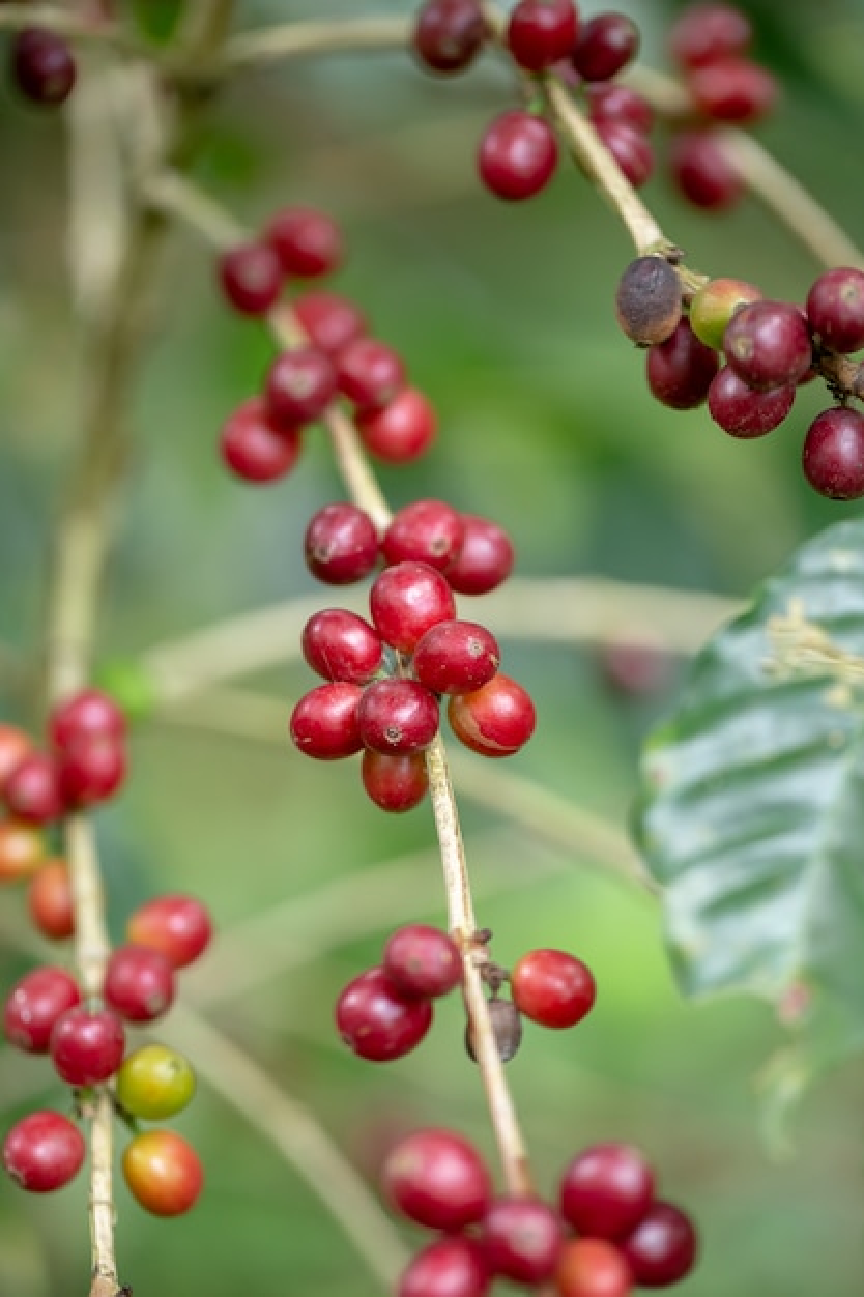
The range from the camera to the red coffee cherry @ (x=438, y=1179) is 13 inches.
The cluster of red coffee cherries @ (x=407, y=645) is at a depth of 16 inches.
The distance between the lens and the bright red berry @ (x=552, y=987) is 15 inches.
The camera is separated from the spot at pixel (x=405, y=545) by 17 inches.
The spot at pixel (x=521, y=38) is at a depth of 18 inches.
From the lens, the spot at pixel (x=746, y=423) is about 15 inches away.
Taking depth into account, the red coffee cherry @ (x=438, y=1179) and the cluster of red coffee cherries @ (x=407, y=645) are 4 inches apart.
Measured in 3D, the distance from the spot at pixel (x=848, y=624) to the bright red berry @ (x=552, y=987) is 4 inches.
